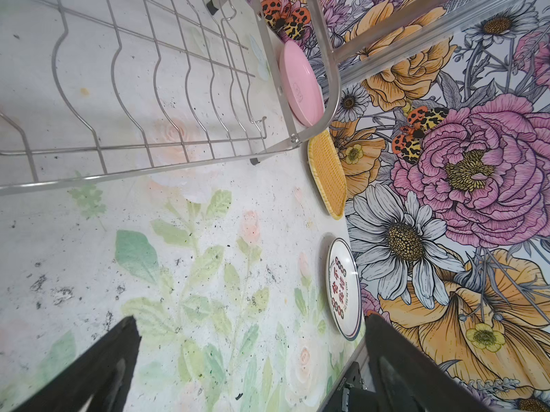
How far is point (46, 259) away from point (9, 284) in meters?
0.021

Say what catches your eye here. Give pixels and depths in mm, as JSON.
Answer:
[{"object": "table", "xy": [181, 285], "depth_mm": 223}]

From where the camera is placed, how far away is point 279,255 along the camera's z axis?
0.380m

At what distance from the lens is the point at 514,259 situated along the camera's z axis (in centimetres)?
58.9

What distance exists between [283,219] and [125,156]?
10.44 inches

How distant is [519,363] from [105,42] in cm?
92.5

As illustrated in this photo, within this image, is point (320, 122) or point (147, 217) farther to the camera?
point (320, 122)

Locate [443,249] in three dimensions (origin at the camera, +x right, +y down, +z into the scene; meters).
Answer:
(0.438, 0.104, 0.657)

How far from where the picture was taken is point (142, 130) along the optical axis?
8.28 inches

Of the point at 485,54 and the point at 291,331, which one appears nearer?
the point at 291,331

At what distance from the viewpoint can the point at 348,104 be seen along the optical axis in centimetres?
80.4

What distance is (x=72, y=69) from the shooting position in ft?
0.562

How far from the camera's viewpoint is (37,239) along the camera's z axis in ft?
0.461

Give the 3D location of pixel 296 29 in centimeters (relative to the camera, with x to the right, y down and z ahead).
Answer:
(5.3, -42.2, 58.6)

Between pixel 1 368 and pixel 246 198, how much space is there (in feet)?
0.851

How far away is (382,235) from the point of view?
736mm

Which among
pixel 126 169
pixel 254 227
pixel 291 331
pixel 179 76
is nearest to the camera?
pixel 126 169

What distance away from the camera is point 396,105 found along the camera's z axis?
2.375ft
